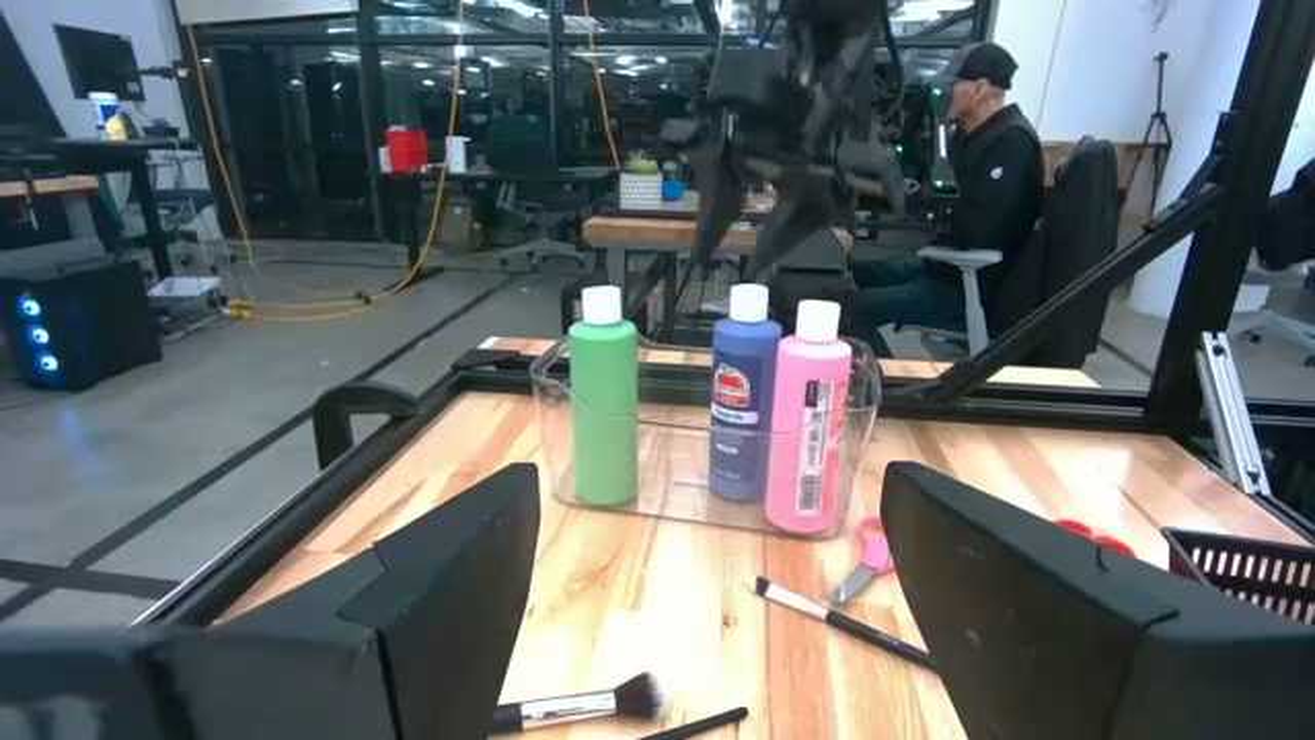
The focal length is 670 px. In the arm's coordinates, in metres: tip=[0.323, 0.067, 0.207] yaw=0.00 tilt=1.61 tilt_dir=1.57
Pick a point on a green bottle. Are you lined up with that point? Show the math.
Green bottle: pixel (605, 338)
Spot straight below the gripper: below the picture
Error right in the picture ≈ -0.049 m
Error up in the picture ≈ 0.347 m
Picture right, in the arm's axes = (cos(yaw), sin(yaw)) = (cos(0.00), sin(0.00)) = (1.000, 0.000)
Picture up, in the arm's axes = (-sin(yaw), cos(yaw)) = (0.000, 1.000)
Move = error right * picture right + error up * picture up = -0.049 * (1.000, 0.000) + 0.347 * (0.000, 1.000) = (-0.049, 0.347) m
Target = tip + move = (0.323, 0.067) + (-0.049, 0.347) = (0.274, 0.414) m
Distance to move = sqrt((-0.049)^2 + 0.347^2) = 0.350 m
Lined up (within 0.02 m)? 0.350 >= 0.02, so no
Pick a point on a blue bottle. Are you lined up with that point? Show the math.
Blue bottle: pixel (746, 338)
Spot straight below the gripper: below the picture
Error right in the picture ≈ 0.048 m
Error up in the picture ≈ 0.344 m
Picture right, in the arm's axes = (cos(yaw), sin(yaw)) = (cos(0.00), sin(0.00)) = (1.000, 0.000)
Picture up, in the arm's axes = (-sin(yaw), cos(yaw)) = (0.000, 1.000)
Move = error right * picture right + error up * picture up = 0.048 * (1.000, 0.000) + 0.344 * (0.000, 1.000) = (0.048, 0.344) m
Target = tip + move = (0.323, 0.067) + (0.048, 0.344) = (0.371, 0.411) m
Distance to move = sqrt(0.048^2 + 0.344^2) = 0.347 m
Lined up (within 0.02 m)? 0.347 >= 0.02, so no
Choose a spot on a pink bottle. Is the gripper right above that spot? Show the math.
Pink bottle: pixel (814, 356)
Spot straight below the gripper: below the picture
Error right in the picture ≈ 0.089 m
Error up in the picture ≈ 0.317 m
Picture right, in the arm's axes = (cos(yaw), sin(yaw)) = (cos(0.00), sin(0.00)) = (1.000, 0.000)
Picture up, in the arm's axes = (-sin(yaw), cos(yaw)) = (0.000, 1.000)
Move = error right * picture right + error up * picture up = 0.089 * (1.000, 0.000) + 0.317 * (0.000, 1.000) = (0.089, 0.317) m
Target = tip + move = (0.323, 0.067) + (0.089, 0.317) = (0.412, 0.384) m
Distance to move = sqrt(0.089^2 + 0.317^2) = 0.329 m
Lined up (within 0.02 m)? 0.329 >= 0.02, so no
